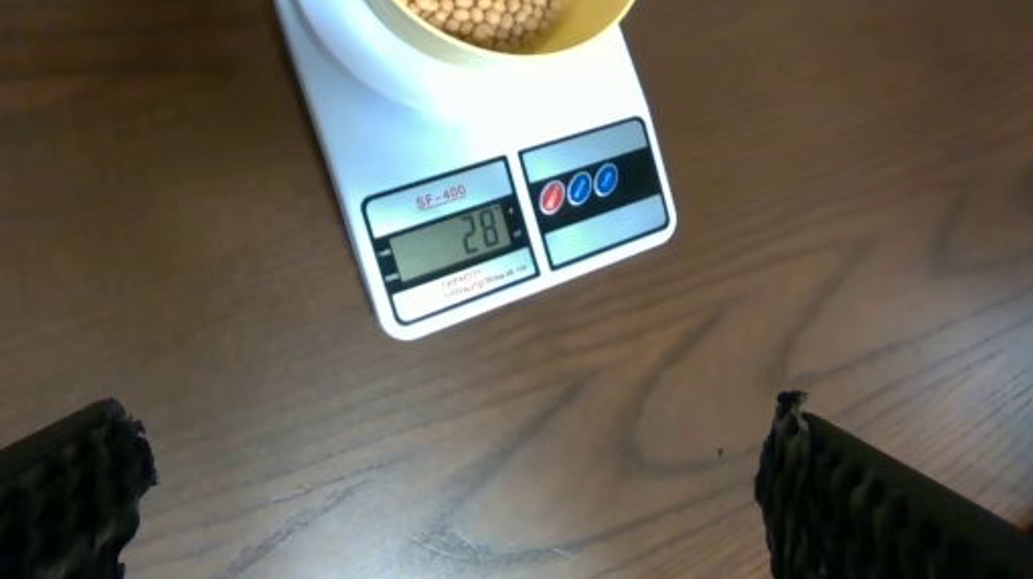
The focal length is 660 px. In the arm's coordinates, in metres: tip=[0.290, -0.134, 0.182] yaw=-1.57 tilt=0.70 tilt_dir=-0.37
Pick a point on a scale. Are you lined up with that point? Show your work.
Scale: at (497, 167)
Going straight down, the gripper lands at: (320, 376)
Offset right in the image: about 0.069 m
Offset up in the image: about 0.091 m
Image right, in the arm's axes = (cos(yaw), sin(yaw)) = (cos(-1.57), sin(-1.57)) = (0.001, -1.000)
Image up, in the arm's axes = (-sin(yaw), cos(yaw)) = (1.000, 0.001)
Move = offset right * image right + offset up * image up = 0.069 * (0.001, -1.000) + 0.091 * (1.000, 0.001) = (0.091, -0.069) m
New position = tip + move = (0.290, -0.134) + (0.091, -0.069) = (0.381, -0.203) m
Length of the move = sqrt(0.091^2 + (-0.069)^2) = 0.114 m
Lined up (within 0.02 m)? 0.114 >= 0.02, so no
